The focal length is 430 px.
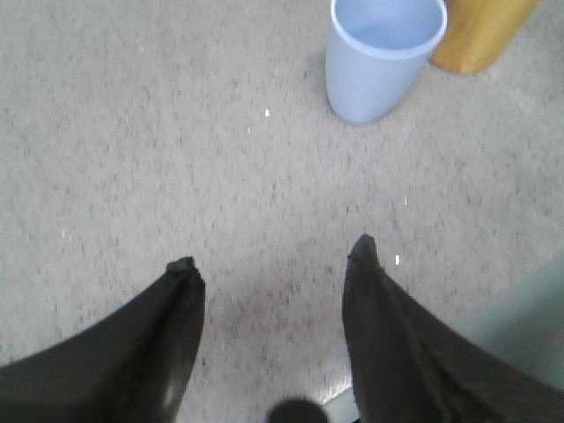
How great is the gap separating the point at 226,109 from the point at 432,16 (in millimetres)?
180

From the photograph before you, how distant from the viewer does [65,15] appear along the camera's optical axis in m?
0.42

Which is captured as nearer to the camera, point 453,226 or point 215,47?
point 453,226

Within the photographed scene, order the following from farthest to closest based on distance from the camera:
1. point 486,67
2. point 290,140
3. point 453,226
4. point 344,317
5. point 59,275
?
point 486,67, point 290,140, point 453,226, point 59,275, point 344,317

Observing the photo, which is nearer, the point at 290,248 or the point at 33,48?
the point at 290,248

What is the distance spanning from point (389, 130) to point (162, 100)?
0.20 m

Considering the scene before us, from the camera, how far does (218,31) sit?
1.370ft

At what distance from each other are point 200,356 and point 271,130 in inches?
7.42

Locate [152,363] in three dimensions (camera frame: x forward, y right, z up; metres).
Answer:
(0.081, -0.024, -0.032)

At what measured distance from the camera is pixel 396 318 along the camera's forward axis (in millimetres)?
89

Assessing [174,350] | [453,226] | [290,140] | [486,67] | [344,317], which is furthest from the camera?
[486,67]

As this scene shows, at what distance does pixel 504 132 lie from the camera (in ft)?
1.24

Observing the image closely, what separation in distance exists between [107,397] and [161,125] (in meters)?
0.33

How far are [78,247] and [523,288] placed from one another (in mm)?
334

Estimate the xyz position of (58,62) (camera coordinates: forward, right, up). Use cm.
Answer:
(39.7, -20.4, 11.8)

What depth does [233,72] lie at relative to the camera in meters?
0.40

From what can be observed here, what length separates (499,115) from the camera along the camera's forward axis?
38.7 cm

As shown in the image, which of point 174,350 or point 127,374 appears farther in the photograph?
point 174,350

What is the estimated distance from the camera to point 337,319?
311 mm

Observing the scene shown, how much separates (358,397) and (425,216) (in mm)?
257

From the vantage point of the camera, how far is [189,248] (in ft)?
1.08

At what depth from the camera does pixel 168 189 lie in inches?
13.75

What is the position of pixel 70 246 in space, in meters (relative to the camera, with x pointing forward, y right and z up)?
(0.328, -0.160, -0.041)
